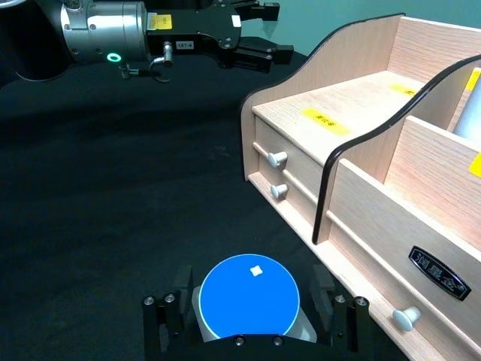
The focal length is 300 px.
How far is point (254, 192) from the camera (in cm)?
30.4
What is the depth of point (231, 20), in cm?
30.8
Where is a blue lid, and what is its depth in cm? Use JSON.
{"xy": [249, 293], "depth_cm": 15.8}
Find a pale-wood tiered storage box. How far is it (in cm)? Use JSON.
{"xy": [393, 195], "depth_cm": 16.0}
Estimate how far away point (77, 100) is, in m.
0.507
